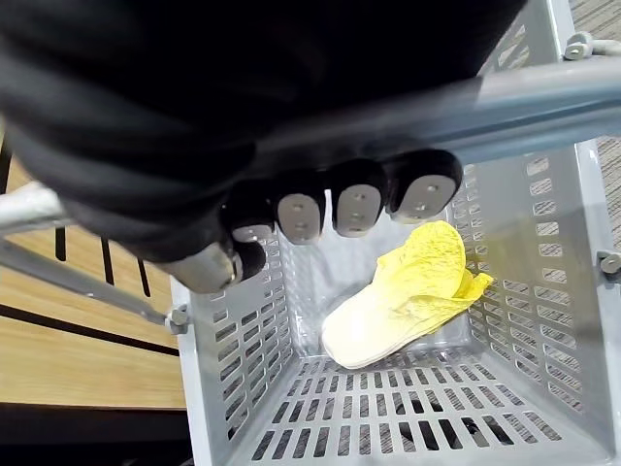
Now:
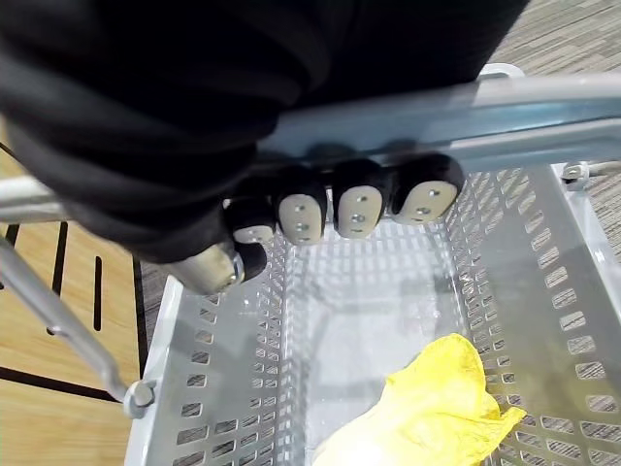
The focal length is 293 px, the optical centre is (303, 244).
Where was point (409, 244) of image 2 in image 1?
hidden
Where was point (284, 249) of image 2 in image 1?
hidden
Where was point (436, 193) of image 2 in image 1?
on the gripper
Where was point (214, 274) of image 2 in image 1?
on the gripper
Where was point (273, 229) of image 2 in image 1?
on the gripper
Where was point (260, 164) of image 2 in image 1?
on the gripper
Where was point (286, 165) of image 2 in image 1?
on the gripper
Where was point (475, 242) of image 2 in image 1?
hidden
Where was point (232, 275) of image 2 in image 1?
on the gripper
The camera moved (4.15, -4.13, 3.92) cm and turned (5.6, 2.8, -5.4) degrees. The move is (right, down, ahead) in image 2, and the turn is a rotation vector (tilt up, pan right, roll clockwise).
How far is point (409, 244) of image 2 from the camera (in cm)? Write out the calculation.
In image 1: hidden, so can't triangulate
Estimated depth ~ 37.6 cm
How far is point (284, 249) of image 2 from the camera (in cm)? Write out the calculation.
In image 1: hidden, so can't triangulate
Estimated depth ~ 39.0 cm
